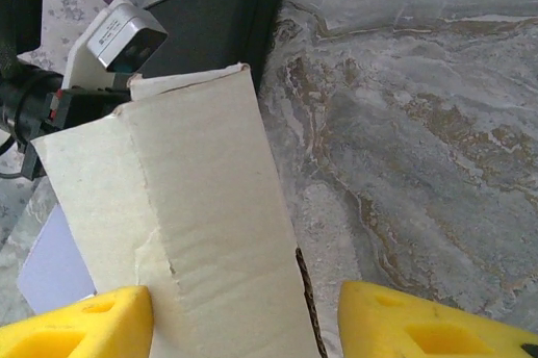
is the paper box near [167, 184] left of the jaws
Yes

